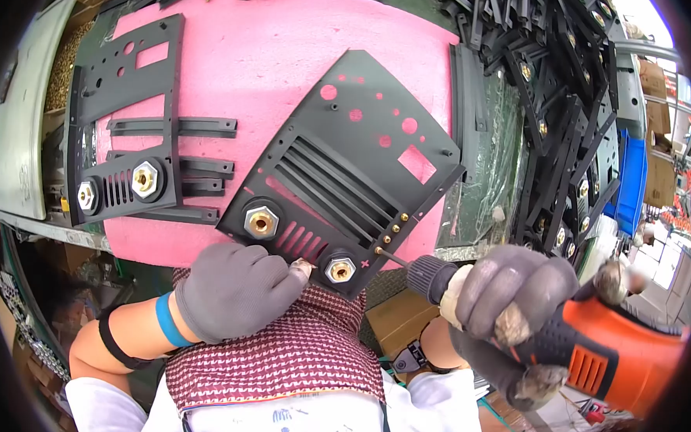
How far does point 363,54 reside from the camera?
15.9cm

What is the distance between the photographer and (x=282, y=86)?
177mm

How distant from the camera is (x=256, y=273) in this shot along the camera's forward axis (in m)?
0.159

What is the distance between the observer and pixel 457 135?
23.0cm

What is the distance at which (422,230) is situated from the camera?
25.6 centimetres

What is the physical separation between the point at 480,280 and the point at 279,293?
0.435 ft

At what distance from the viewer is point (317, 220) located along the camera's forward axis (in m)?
0.213

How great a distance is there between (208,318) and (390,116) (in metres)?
0.221

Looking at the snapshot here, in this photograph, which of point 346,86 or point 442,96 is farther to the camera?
point 442,96

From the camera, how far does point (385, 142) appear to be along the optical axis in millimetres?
196

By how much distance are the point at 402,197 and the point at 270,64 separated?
173 millimetres

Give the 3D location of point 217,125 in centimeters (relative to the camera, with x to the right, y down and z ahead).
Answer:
(-10.7, -7.4, 16.7)

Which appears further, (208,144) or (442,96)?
(442,96)

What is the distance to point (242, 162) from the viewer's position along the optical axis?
0.624ft

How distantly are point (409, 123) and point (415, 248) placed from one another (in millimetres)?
140

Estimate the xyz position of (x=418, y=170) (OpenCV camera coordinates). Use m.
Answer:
(0.074, -0.046, 0.233)

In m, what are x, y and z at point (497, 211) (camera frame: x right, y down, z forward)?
(0.209, -0.005, 0.280)

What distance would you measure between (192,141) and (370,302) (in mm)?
393

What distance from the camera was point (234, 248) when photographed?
6.72 inches

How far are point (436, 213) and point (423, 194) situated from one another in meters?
0.040
